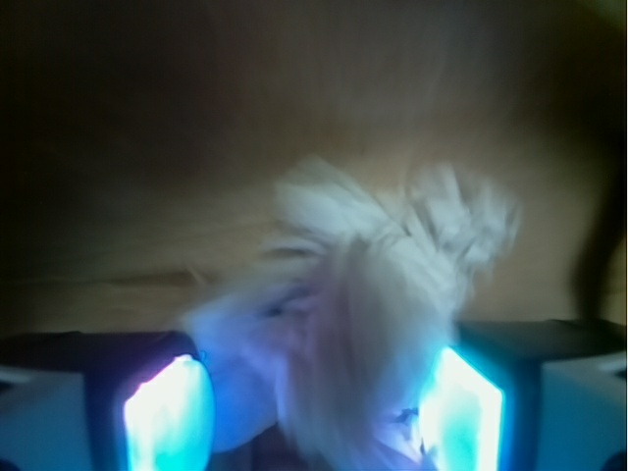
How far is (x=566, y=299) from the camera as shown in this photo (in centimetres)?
9.4

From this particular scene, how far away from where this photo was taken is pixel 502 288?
9.1cm

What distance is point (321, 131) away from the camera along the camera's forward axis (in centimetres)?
9.0

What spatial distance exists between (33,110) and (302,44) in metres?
0.074

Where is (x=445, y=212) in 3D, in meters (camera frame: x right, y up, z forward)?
(0.042, 0.008, 0.091)

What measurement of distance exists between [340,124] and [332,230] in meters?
0.031

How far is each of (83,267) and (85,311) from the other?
0.036 feet

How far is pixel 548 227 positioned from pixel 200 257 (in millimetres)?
102

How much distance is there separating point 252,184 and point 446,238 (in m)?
0.056

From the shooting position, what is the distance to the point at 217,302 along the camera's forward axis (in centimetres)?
8.3

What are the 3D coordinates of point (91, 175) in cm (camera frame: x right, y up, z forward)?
(-5.2, 1.6, 7.9)

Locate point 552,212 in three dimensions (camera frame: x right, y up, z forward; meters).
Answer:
(0.078, 0.009, 0.095)

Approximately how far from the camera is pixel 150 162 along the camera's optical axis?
0.269 ft

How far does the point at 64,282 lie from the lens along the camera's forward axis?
76 millimetres

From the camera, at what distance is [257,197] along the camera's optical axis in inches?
3.39

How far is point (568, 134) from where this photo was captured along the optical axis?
9.6 centimetres

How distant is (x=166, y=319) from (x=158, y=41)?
0.074m

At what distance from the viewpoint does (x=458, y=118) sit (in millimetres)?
95
